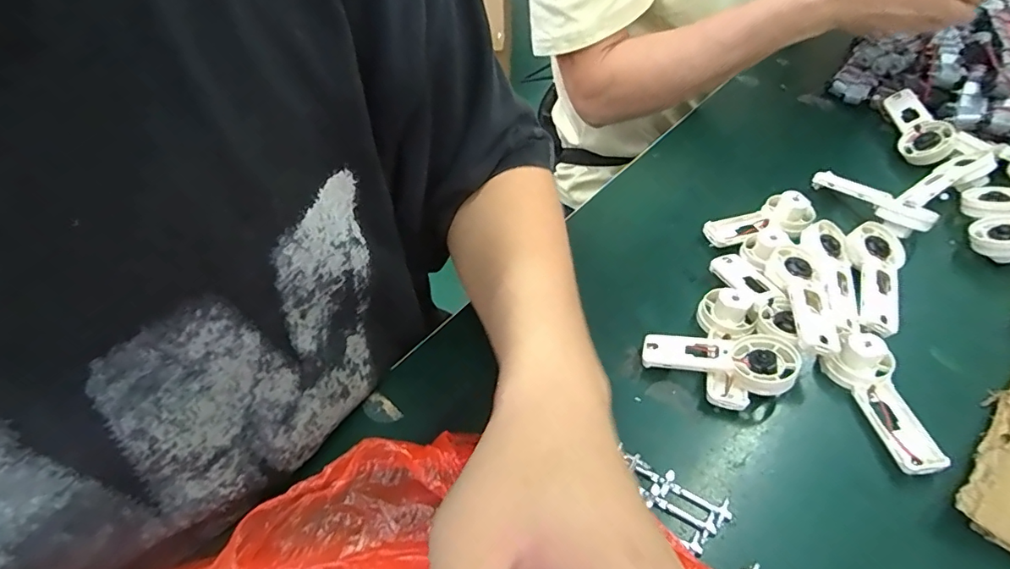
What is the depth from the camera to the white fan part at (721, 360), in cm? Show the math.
Edges: (644, 340), (800, 371)
Actual size across the line of sight ≈ 10.4 cm
Apparent size = √((800 - 644)² + (371 - 340)²) = 159 px
Focal length ≈ 510 px
Distance = focal length × actual size / apparent size = 510 × 10.4 / 159 = 33.4 cm
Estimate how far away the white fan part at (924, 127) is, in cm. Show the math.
Edges: (882, 101), (948, 156)
Actual size across the line of sight ≈ 8.0 cm
Apparent size = √((948 - 882)² + (156 - 101)²) = 86 px
Distance = focal length × actual size / apparent size = 510 × 8.0 / 86 = 47.4 cm
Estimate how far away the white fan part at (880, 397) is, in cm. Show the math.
Edges: (841, 338), (945, 469)
Actual size across the line of sight ≈ 10.2 cm
Apparent size = √((945 - 841)² + (469 - 338)²) = 167 px
Distance = focal length × actual size / apparent size = 510 × 10.2 / 167 = 31.1 cm
